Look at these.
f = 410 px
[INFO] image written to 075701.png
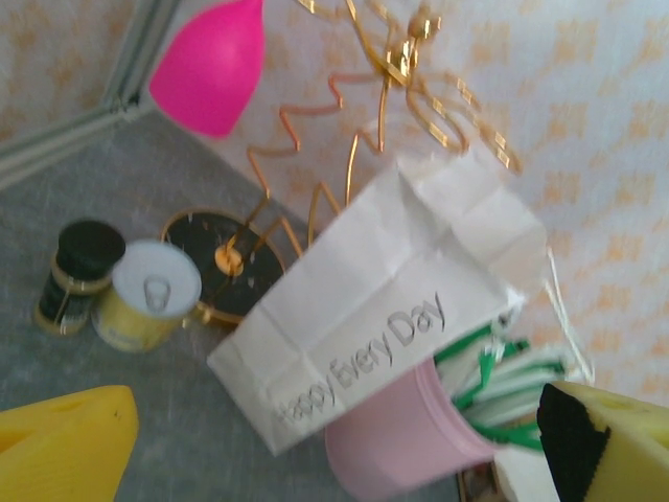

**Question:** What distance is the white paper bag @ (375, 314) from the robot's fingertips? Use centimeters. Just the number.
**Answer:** 19.4

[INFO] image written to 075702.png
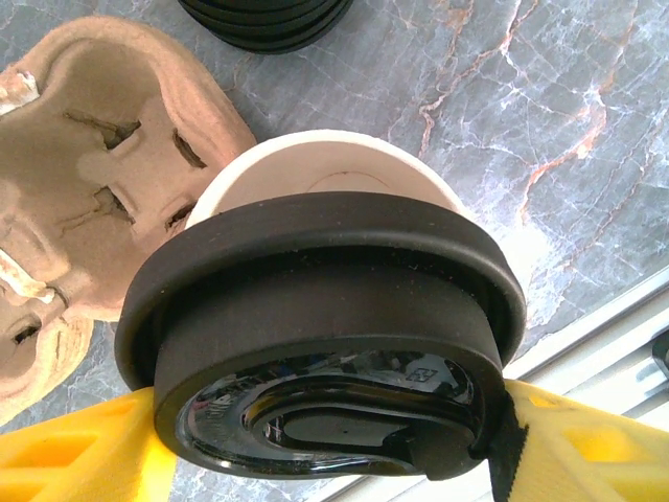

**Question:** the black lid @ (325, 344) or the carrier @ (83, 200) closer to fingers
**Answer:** black lid

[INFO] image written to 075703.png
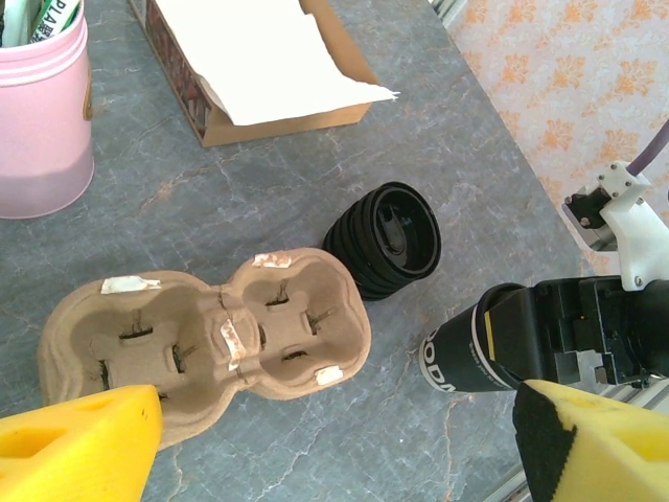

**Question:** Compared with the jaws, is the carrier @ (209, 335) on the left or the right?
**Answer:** left

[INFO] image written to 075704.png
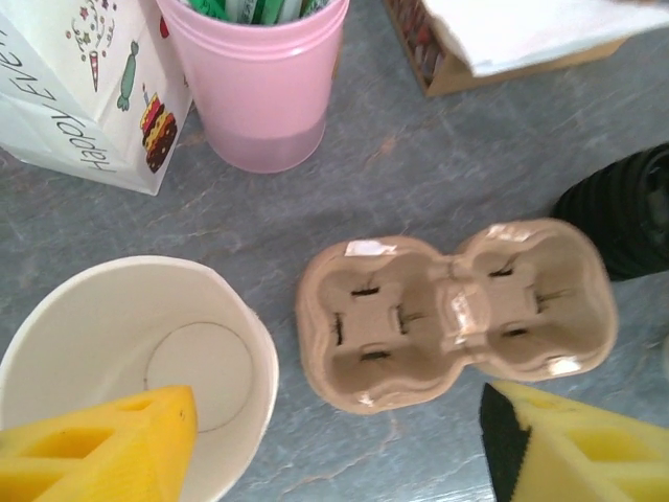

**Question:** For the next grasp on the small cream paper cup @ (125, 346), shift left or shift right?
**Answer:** left

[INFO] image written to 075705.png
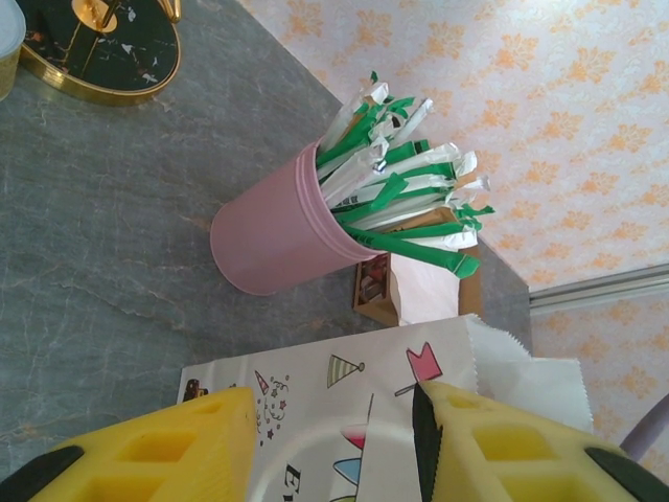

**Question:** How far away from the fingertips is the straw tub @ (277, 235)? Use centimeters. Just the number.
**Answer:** 24.9

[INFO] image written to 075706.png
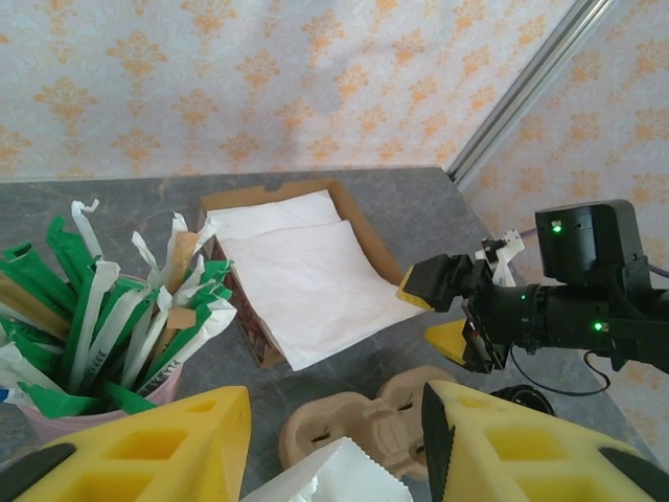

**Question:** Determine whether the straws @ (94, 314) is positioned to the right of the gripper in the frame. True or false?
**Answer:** false

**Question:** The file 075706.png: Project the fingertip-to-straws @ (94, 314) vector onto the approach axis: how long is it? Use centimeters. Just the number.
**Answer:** 12.6

